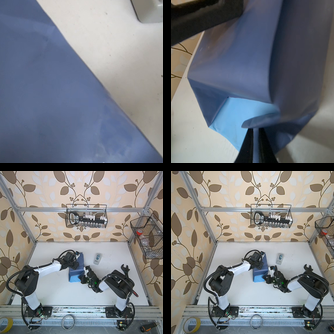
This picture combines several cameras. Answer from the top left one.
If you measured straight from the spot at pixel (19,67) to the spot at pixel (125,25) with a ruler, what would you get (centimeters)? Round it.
15 centimeters
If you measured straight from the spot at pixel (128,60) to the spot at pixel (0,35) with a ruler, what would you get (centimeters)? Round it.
14 centimeters
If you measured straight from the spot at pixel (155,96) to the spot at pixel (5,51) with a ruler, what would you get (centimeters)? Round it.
16 centimeters
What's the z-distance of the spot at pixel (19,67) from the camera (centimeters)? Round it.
10 centimeters
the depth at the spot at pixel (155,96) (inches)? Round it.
8 inches
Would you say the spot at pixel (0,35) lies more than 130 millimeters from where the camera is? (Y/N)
N
